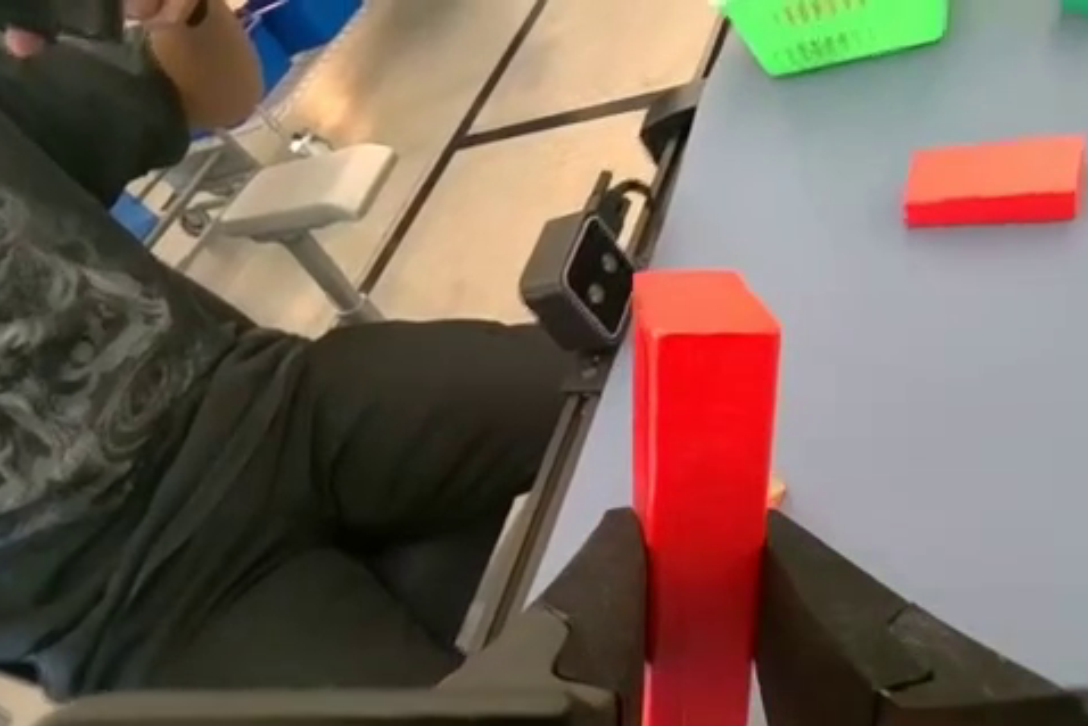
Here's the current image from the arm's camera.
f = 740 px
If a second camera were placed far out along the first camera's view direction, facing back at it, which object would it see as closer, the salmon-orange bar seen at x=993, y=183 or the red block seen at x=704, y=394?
The salmon-orange bar
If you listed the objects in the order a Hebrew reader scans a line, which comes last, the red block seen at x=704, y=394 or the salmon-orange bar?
The red block
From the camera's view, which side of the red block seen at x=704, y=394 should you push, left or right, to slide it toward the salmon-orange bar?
Left
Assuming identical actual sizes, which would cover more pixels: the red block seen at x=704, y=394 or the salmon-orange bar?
The red block
